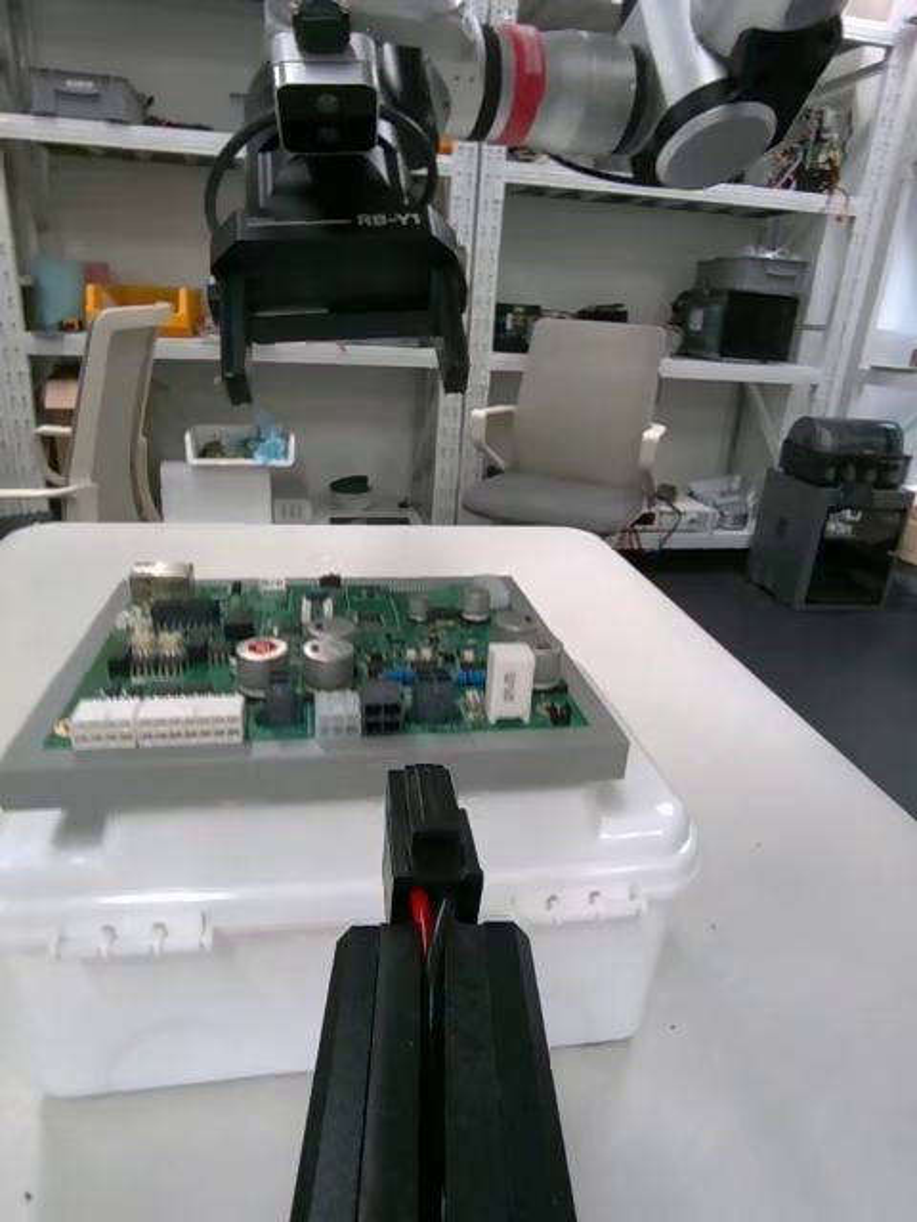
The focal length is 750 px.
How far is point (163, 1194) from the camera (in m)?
0.25
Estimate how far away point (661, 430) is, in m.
2.33
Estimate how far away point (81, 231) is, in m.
2.67
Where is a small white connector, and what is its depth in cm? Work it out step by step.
Pixel: (333, 715)
Endpoints: (316, 716), (360, 716)
Size in the image = 360 - 316 = 44 px
True size ≈ 1.4 cm
Depth = focal length * true size / size in the image = 750 * 1.4 / 44 = 23.9 cm
